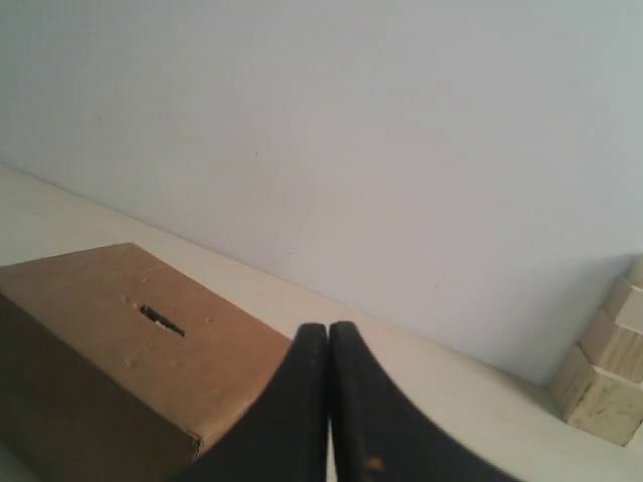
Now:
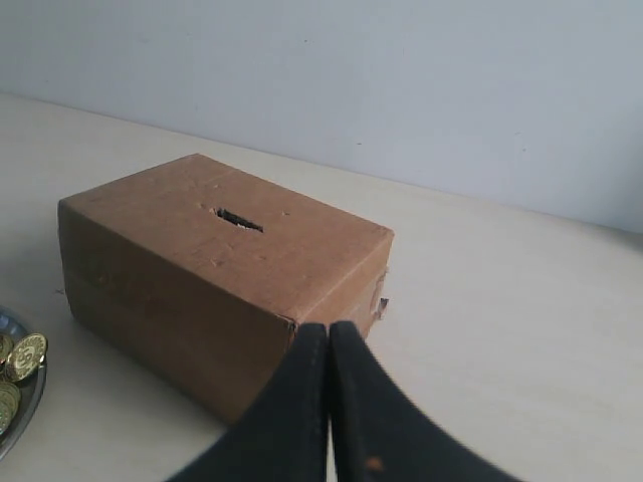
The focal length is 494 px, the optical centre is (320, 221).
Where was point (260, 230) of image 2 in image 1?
[182, 334]
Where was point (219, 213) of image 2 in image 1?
[142, 309]
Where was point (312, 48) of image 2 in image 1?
[262, 161]
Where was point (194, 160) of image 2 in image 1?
[127, 249]
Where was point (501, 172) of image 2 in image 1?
[416, 303]
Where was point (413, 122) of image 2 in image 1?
[343, 243]
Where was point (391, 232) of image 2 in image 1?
hidden
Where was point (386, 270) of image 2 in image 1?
hidden
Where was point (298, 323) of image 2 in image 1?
[203, 441]
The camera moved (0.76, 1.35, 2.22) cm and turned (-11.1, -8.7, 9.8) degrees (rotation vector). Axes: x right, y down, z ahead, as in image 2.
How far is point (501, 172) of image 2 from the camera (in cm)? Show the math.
Match in image 1: (416, 303)
Lens distortion: small
With the camera's turn undone = (416, 303) rotated by (11.1, 8.7, -9.8) degrees = (500, 184)
Shift in y = 184 - 172 = 12 px
Pixels from centre = 184 - 221 = -37 px
Depth = (focal length * move down - pixels from centre * move ahead) / shift = (494 * 1.35 - (-37) * 2.22) / 12 = (666.9 - (-82.14)) / 12 = 749.04 / 12 = 62.4 cm
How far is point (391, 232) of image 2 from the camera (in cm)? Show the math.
Match in image 1: hidden, so can't triangulate
Estimated depth ~ 35.0 cm
